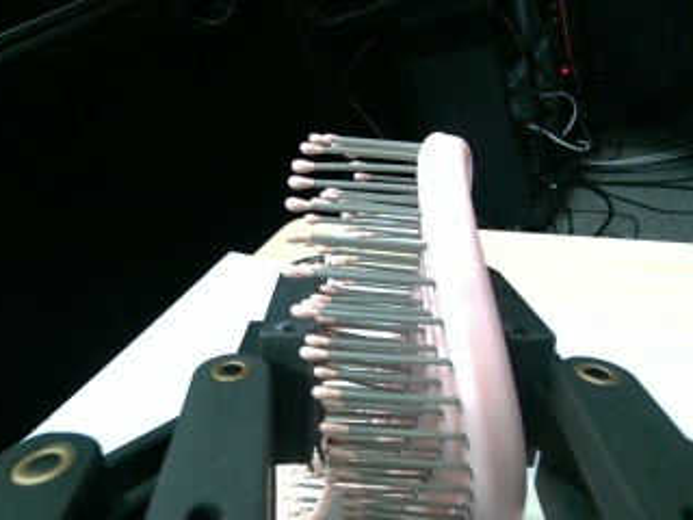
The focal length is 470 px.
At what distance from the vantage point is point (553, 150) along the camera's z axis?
133.1cm

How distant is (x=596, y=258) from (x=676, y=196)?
3.984 ft

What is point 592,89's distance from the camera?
1506 mm

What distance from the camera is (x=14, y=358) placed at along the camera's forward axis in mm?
855

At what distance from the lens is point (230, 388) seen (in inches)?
2.58

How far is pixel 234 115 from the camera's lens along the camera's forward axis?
110.8 centimetres

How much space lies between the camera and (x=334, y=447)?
7.5 centimetres

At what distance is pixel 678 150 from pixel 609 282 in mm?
1437

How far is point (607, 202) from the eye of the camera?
4.564 feet

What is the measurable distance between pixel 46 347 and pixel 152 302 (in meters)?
0.216

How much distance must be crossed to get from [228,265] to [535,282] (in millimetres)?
319

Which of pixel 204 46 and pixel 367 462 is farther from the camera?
pixel 204 46

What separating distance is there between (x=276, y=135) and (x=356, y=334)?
3.866ft

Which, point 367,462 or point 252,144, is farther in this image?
point 252,144

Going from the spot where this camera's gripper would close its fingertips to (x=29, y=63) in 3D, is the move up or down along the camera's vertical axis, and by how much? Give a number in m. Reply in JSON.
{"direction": "up", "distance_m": 0.346}

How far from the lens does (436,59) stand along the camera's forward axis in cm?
111.8

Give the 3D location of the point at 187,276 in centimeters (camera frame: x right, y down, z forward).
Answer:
(-36.5, 3.7, 107.4)

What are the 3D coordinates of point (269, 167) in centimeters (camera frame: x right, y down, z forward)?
(-19.5, -23.3, 119.3)

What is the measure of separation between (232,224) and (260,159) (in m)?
0.179

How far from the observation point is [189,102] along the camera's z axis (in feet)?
3.364

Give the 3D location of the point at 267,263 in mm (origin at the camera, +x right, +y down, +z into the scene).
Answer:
(-81, 3, 484)

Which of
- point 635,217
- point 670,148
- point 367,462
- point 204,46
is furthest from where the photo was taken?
point 670,148

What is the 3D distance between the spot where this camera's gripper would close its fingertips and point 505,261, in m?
0.292

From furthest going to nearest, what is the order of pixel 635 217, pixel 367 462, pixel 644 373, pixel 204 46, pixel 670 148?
pixel 670 148 > pixel 635 217 > pixel 204 46 > pixel 644 373 > pixel 367 462

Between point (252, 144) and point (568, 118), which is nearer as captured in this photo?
point (252, 144)

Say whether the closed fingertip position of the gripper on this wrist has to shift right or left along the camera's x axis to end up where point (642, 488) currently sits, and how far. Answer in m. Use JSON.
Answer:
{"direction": "right", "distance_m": 0.024}

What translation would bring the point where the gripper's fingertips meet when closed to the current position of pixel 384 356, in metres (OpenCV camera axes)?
(-0.001, 0.009, -0.039)
